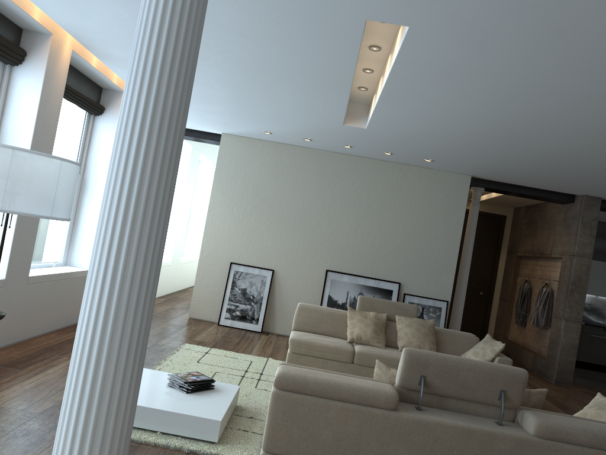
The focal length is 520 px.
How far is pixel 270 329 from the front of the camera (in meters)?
8.28

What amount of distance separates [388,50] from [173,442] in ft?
11.8

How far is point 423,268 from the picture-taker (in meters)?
8.25

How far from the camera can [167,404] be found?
3.73 meters

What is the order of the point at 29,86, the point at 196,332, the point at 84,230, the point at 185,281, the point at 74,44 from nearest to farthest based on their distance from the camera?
1. the point at 29,86
2. the point at 74,44
3. the point at 84,230
4. the point at 196,332
5. the point at 185,281

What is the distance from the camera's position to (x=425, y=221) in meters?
8.28

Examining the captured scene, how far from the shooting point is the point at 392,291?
8205 mm

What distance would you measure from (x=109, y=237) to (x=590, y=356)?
37.0 ft

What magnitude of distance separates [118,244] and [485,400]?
2794 millimetres

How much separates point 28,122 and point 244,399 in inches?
128

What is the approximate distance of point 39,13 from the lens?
4.67m

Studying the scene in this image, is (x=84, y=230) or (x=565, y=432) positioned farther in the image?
(x=84, y=230)

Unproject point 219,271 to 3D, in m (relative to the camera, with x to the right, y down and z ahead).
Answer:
(-1.33, 0.70, 8.33)

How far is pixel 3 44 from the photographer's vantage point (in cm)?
457

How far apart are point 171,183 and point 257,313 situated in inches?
276

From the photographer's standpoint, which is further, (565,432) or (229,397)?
(229,397)

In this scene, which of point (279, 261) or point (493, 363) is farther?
point (279, 261)

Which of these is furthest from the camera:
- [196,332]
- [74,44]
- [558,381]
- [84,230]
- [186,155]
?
[186,155]

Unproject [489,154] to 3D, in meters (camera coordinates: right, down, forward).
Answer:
(2.35, -0.92, 6.64)

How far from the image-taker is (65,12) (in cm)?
429

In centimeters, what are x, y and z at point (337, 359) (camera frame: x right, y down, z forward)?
(39, 152, 604)

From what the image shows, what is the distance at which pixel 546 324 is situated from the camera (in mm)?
8749

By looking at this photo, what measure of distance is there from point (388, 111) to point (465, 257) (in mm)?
4016
